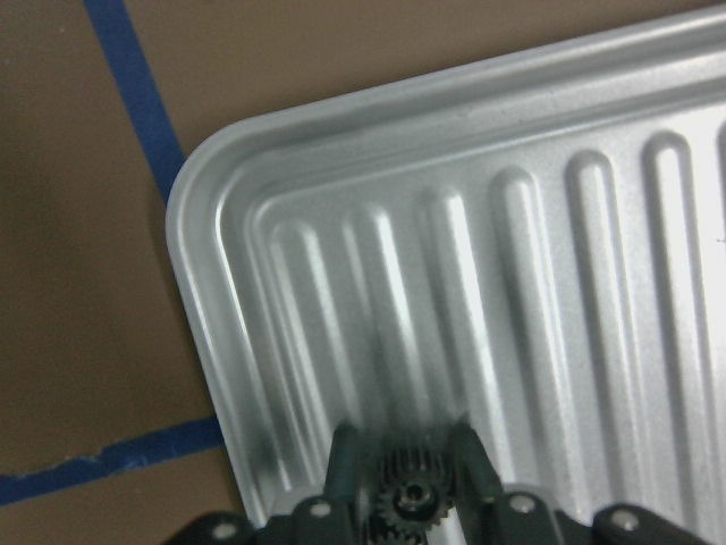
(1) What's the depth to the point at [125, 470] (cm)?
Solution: 15.9 centimetres
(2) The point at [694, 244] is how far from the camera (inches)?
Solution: 5.6 inches
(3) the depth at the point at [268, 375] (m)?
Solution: 0.151 metres
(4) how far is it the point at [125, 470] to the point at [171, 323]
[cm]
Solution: 5.0 centimetres
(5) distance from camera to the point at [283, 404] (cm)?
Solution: 15.2 centimetres
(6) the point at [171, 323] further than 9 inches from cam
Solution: no
